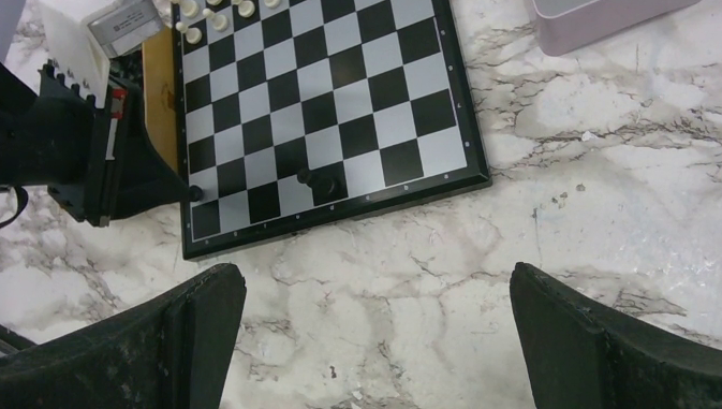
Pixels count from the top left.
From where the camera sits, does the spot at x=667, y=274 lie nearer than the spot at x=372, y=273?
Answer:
yes
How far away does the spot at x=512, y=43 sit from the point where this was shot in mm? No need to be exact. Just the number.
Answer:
354
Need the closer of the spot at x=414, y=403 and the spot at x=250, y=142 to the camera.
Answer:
spot at x=414, y=403
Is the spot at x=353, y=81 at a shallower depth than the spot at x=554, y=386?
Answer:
no
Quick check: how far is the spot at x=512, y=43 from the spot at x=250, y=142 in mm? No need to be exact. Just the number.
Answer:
235
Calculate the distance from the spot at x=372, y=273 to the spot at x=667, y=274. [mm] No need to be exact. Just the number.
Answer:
204
